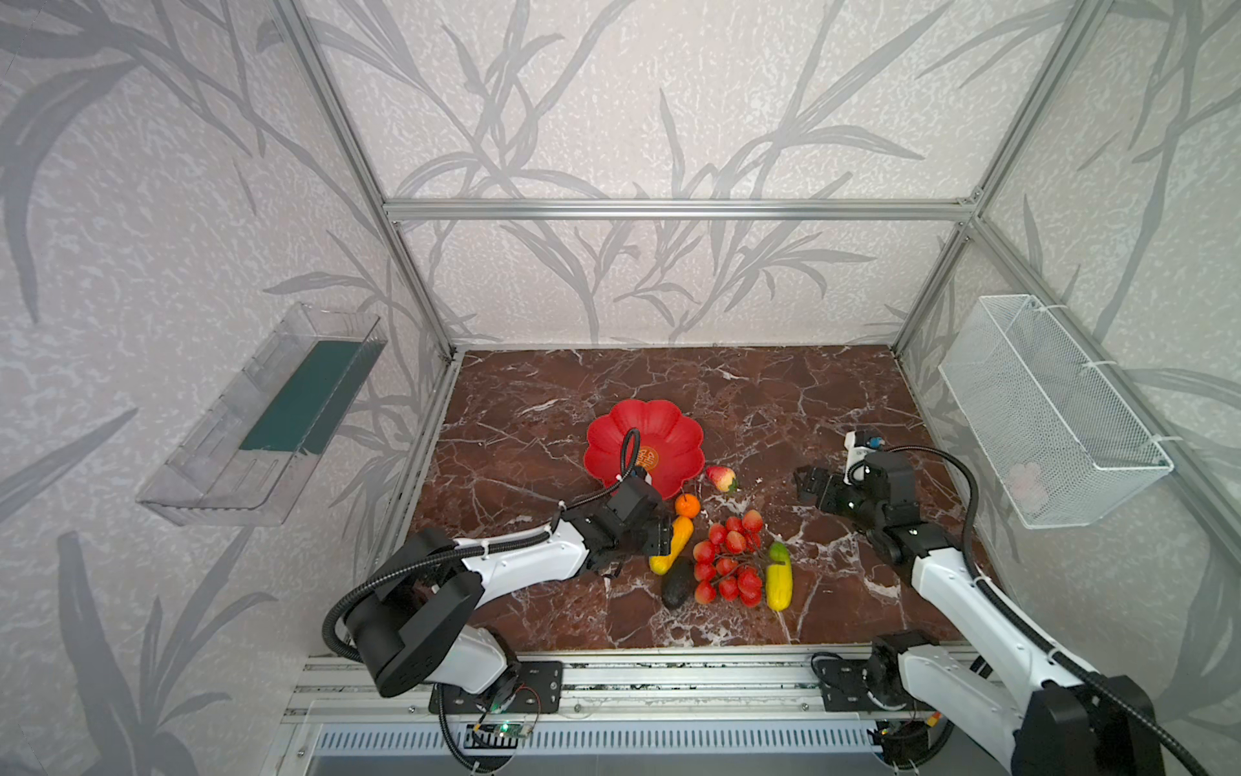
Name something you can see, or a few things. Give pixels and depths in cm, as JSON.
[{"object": "red fake peach", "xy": [724, 478], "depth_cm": 94.9}]
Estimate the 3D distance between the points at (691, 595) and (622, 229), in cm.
74.3
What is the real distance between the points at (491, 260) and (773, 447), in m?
0.76
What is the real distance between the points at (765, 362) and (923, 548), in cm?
68.0
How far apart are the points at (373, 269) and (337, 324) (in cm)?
15.4
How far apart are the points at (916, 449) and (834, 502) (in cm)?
40.4
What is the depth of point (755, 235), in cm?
104.2
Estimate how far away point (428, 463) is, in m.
1.03
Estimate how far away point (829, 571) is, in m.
0.88
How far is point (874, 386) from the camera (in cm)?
117.1
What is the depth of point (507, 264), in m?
1.08
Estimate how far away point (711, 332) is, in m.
1.25
